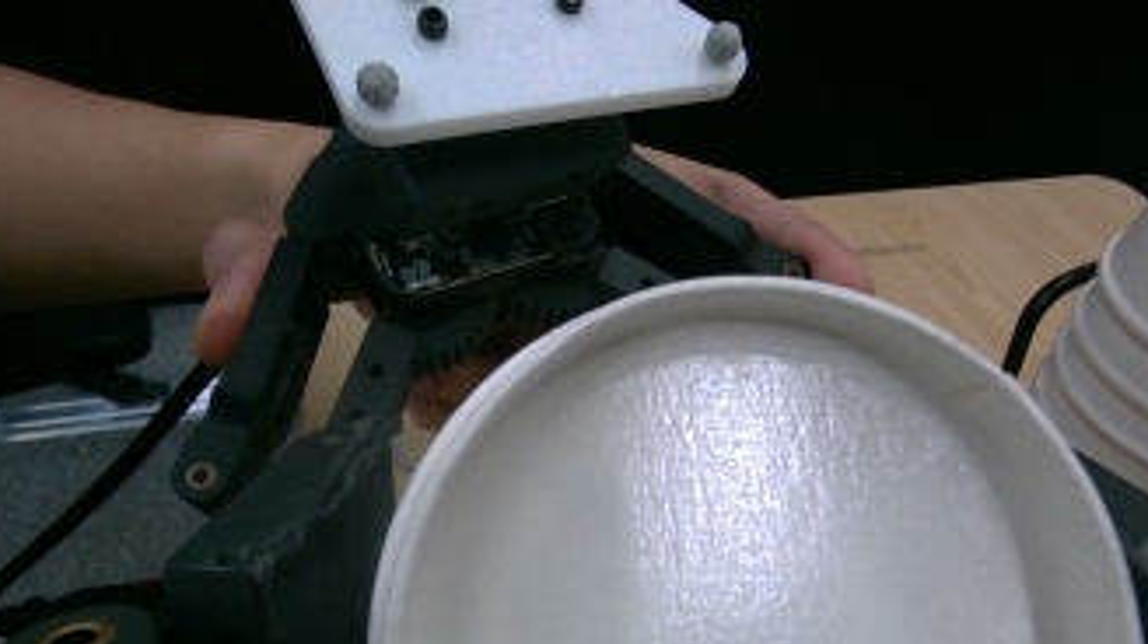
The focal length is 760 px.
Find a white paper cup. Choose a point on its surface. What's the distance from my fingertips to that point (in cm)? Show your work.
Where the fingertips would meet: pixel (667, 464), depth ~ 11.2 cm
White paper cup: pixel (761, 579), depth ~ 7.5 cm
Forward = object depth - fingertip depth = 7.5 - 11.2 = -3.7 cm
Right of the fingertips ~ 0.6 cm
Down from the fingertips ~ 0.9 cm
Straight-line distance = sqrt(forward**2 + right**2 + down**2) = sqrt((-3.7)**2 + 0.6**2 + 0.9**2) = 3.9 cm
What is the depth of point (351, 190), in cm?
15.0
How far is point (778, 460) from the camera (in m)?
0.08
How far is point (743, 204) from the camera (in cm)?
19.2
